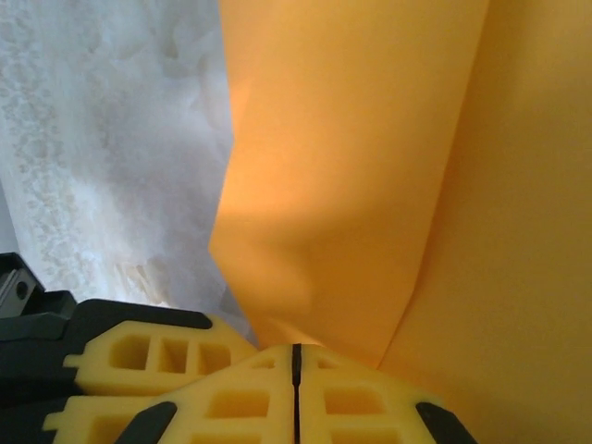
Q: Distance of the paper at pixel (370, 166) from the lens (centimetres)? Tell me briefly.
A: About 8.0 cm from the camera.
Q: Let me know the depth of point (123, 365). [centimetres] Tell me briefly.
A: 10.2 cm.
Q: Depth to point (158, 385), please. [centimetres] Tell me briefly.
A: About 9.4 cm.
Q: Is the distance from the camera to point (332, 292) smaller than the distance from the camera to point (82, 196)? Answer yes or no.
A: yes
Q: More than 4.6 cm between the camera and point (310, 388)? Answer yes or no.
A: yes
